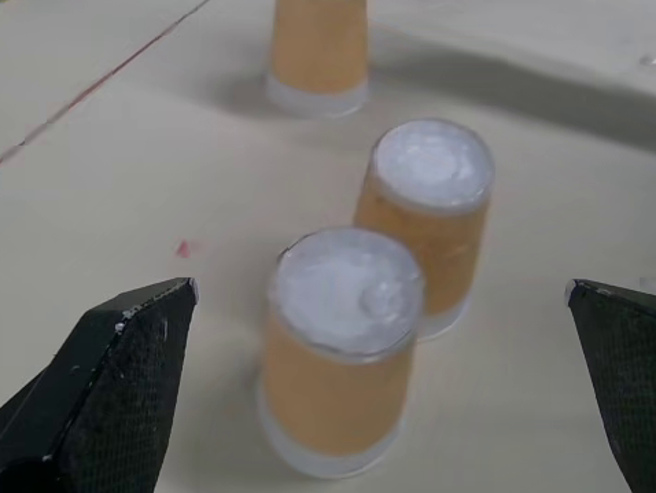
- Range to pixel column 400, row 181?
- 21.2 cm.
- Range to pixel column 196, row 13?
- 43.2 cm.
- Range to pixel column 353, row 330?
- 17.0 cm.
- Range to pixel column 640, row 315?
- 8.0 cm.
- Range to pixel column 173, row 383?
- 8.9 cm.
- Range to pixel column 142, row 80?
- 37.2 cm.
